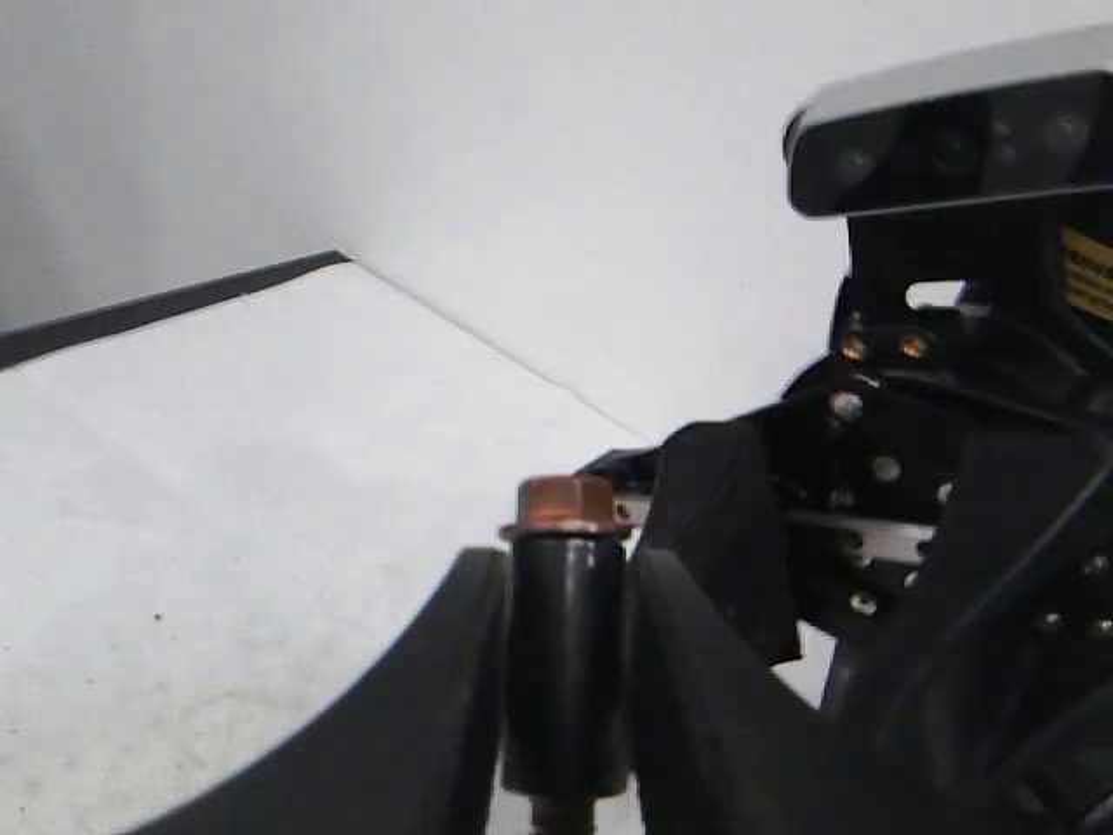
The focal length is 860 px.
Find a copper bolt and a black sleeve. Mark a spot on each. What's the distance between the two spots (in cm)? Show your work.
Copper bolt: at (567, 505), depth ≈ 11.5 cm
Black sleeve: at (564, 679), depth ≈ 10.9 cm
Offset across the image ≈ 2.1 cm
Depth offset = 11.5 - 10.9 = 0.6 cm
Straight-line distance = sqrt(offset across the image^2 + depth offset^2) = sqrt(2.1^2 + 0.6^2) = 2.2 cm
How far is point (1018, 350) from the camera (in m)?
0.172
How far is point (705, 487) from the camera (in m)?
0.168
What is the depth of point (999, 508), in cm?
13.5
